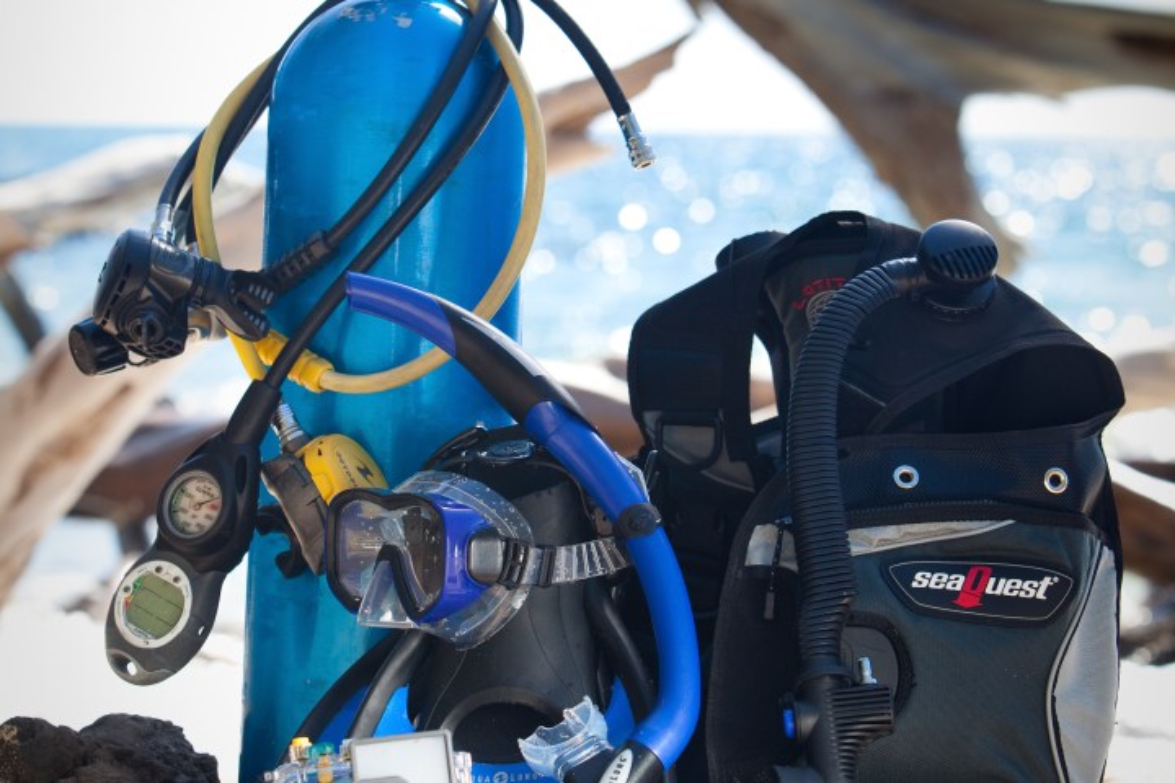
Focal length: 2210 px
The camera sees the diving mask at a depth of 145 cm.
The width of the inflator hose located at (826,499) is 3 cm.
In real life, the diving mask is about 20 cm long.
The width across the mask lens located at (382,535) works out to 7 cm.
